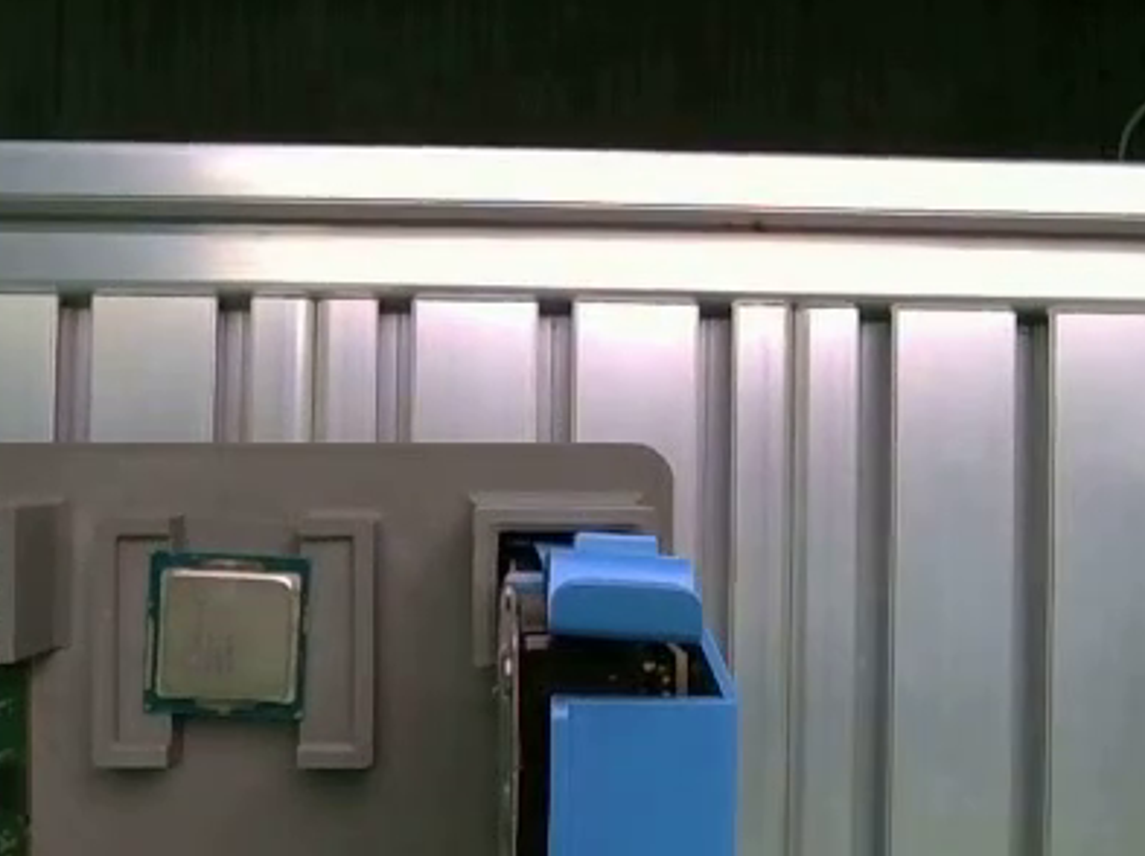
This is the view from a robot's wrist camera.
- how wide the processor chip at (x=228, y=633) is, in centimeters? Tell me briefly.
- A gripper closing on the processor chip at (x=228, y=633) needs an opening of about 3.5 cm.
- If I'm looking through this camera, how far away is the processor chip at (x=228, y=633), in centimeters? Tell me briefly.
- In camera coordinates, the processor chip at (x=228, y=633) has a depth of 26.1 cm.
